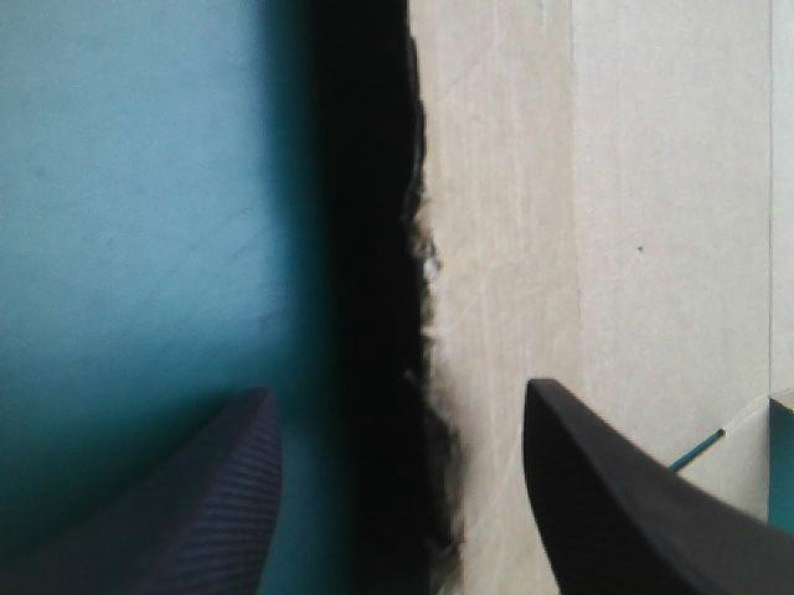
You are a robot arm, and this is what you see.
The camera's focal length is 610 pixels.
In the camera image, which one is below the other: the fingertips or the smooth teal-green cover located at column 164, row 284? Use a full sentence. The fingertips appear below the smooth teal-green cover located at column 164, row 284 in the camera image.
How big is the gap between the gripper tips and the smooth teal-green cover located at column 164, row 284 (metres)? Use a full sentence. Distance from the claw tips to the smooth teal-green cover located at column 164, row 284 is estimated at 0.052 m.
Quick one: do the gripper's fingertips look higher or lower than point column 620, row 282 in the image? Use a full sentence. In the image, the gripper's fingertips appear lower than point column 620, row 282.
